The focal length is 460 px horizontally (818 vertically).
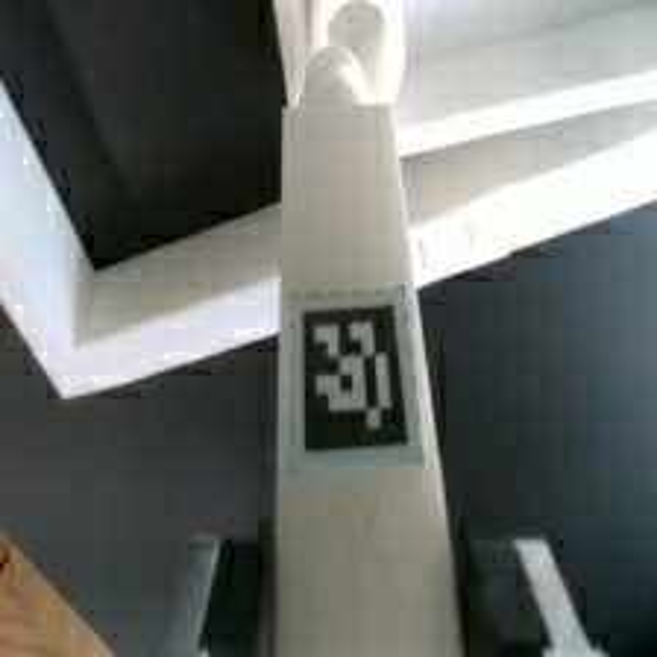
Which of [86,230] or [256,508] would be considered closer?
[86,230]

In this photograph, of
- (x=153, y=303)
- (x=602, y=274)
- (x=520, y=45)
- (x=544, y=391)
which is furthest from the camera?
(x=544, y=391)

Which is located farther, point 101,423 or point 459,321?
point 101,423

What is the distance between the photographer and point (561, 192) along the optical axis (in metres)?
0.187

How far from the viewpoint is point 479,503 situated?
0.341 meters

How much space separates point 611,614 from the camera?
42.0 cm

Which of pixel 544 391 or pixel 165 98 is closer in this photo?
pixel 165 98

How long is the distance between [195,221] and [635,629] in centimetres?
44.8

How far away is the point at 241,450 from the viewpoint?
1.027 ft

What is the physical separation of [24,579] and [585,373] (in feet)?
7.096

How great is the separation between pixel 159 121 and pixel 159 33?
0.96 inches

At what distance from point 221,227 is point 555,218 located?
15.2 centimetres

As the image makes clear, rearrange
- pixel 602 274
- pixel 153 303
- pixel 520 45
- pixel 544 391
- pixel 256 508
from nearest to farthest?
pixel 520 45
pixel 153 303
pixel 602 274
pixel 544 391
pixel 256 508

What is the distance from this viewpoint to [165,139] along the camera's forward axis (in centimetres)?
20.9

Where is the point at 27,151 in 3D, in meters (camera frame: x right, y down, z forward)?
(-0.137, -0.044, 0.209)

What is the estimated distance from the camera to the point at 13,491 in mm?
333

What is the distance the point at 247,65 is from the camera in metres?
0.194

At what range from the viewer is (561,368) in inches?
10.90

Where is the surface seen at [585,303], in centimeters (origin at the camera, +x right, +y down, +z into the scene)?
(13.7, -0.6, 25.4)

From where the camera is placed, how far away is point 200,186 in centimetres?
22.0

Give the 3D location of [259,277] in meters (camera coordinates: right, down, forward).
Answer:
(-0.033, -0.012, 0.210)

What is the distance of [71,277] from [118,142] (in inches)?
1.92
